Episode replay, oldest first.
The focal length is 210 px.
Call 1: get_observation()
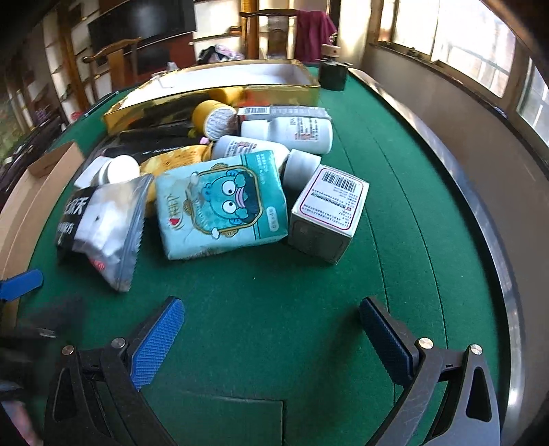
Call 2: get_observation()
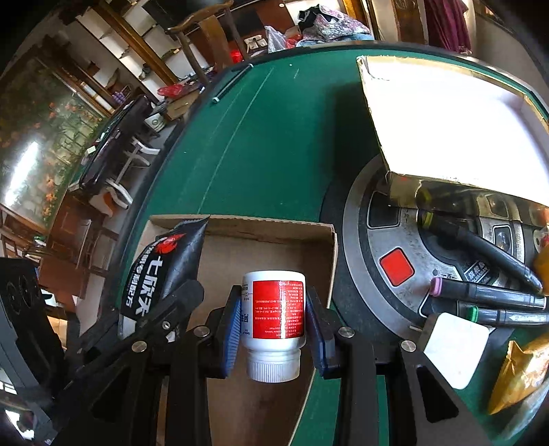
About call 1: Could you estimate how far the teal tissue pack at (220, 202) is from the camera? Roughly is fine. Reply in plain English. The camera sees the teal tissue pack at (220, 202) at a depth of 118 mm.
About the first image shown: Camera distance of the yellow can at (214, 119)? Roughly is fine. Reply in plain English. The yellow can at (214, 119) is at a depth of 180 mm.
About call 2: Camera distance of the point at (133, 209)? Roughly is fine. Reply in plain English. The point at (133, 209) sits 315 mm from the camera.
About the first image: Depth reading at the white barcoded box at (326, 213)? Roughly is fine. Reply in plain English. The white barcoded box at (326, 213) appears at a camera distance of 109 mm.
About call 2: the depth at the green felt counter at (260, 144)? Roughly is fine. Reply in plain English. Seen from the camera, the green felt counter at (260, 144) lies at a depth of 246 mm.
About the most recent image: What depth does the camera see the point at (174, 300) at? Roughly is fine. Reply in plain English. Measured from the camera, the point at (174, 300) is 115 mm away.
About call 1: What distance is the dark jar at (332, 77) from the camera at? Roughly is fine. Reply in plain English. The dark jar at (332, 77) has a depth from the camera of 297 mm.
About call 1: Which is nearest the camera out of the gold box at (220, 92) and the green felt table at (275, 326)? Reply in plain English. The nearer to the camera, of the gold box at (220, 92) and the green felt table at (275, 326), is the green felt table.
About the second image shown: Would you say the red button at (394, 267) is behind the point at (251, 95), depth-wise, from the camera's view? no
